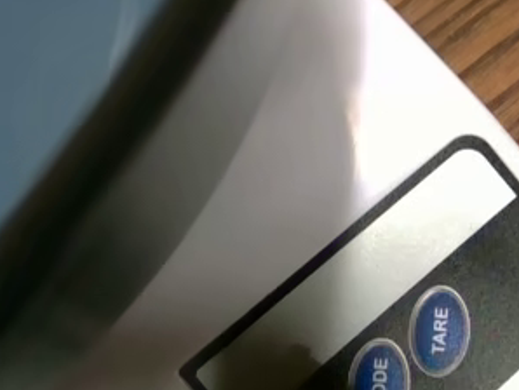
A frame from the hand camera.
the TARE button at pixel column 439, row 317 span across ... 1.1 cm
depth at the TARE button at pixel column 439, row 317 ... 10.1 cm
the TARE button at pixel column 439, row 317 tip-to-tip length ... 1.6 cm
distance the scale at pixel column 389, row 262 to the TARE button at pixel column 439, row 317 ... 1.3 cm
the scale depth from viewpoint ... 10.1 cm
